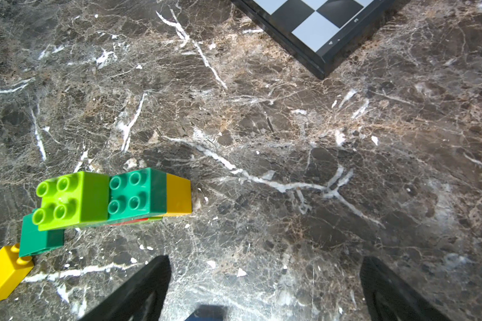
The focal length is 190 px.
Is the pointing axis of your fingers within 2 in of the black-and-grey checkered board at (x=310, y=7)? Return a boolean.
False
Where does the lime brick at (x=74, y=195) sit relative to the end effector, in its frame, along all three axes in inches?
4.8 in left, then 0.4 in up, then 1.4 in forward.
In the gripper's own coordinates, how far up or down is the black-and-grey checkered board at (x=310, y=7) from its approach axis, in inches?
4.9 in up.
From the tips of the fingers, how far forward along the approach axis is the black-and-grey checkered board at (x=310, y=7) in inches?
Around 6.7 in.
